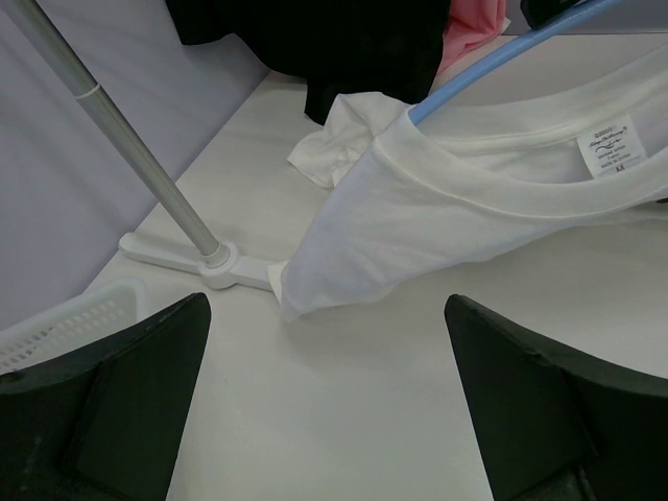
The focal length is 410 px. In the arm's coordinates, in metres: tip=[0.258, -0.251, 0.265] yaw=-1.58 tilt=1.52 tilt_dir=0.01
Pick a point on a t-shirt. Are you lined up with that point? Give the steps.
T-shirt: at (438, 204)
Spot straight below the gripper: (424, 450)
Offset right in the picture ≈ 0.046 m
Offset up in the picture ≈ 0.095 m
Picture right, in the arm's axes = (cos(yaw), sin(yaw)) = (cos(-1.58), sin(-1.58)) = (-0.009, -1.000)
Picture up, in the arm's axes = (-sin(yaw), cos(yaw)) = (1.000, -0.009)
Move = offset right · picture right + offset up · picture up = 0.046 · (-0.009, -1.000) + 0.095 · (1.000, -0.009) = (0.095, -0.047) m
Target = tip + move = (0.258, -0.251) + (0.095, -0.047) = (0.353, -0.298) m
Length of the move = √(0.095² + (-0.047)²) = 0.106 m
Lined up (within 0.02 m)? 0.106 ≥ 0.02, so no
